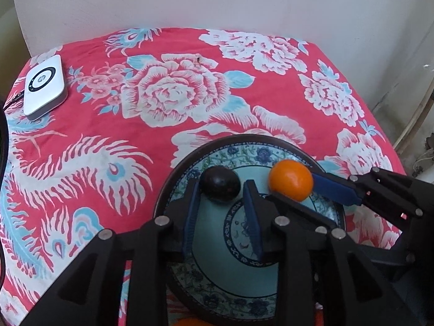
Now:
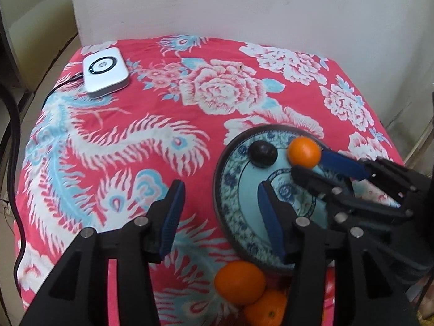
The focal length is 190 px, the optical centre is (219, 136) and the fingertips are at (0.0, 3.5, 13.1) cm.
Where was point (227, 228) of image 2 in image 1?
[176, 282]
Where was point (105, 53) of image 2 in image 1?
[46, 63]
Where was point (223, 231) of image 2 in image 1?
[172, 285]
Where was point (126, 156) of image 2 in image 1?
[62, 191]
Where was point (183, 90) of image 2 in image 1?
[123, 98]
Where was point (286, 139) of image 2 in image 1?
[254, 153]
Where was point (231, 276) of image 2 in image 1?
out of view
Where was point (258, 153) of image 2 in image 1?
[210, 185]
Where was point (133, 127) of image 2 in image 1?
[67, 154]
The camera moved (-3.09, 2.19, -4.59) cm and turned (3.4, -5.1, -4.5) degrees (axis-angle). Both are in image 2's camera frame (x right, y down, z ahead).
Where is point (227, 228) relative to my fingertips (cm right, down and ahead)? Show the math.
Same point in image 1: (176, 282)
Lens distortion: too large to triangulate
Estimated depth ≈ 12.7 cm
Right of the camera ≈ 0.6 cm
Down from the camera ≈ 6.7 cm
Offset = (right, down, depth) - fingertips = (0.6, 6.7, 12.7) - (0.0, 3.5, 13.1) = (0.6, 3.2, -0.4) cm
Would the fingertips close on that exact spot? no
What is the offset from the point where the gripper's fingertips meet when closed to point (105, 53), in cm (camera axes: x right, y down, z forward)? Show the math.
Same point in image 1: (46, 63)
Lens distortion: too large to triangulate
Estimated depth ≈ 22.2 cm
Right of the camera ≈ -16.8 cm
Down from the camera ≈ -12.2 cm
Offset = (right, down, depth) - fingertips = (-16.8, -12.2, 22.2) - (0.0, 3.5, 13.1) = (-16.8, -15.7, 9.1) cm
Would the fingertips close on that exact spot? no
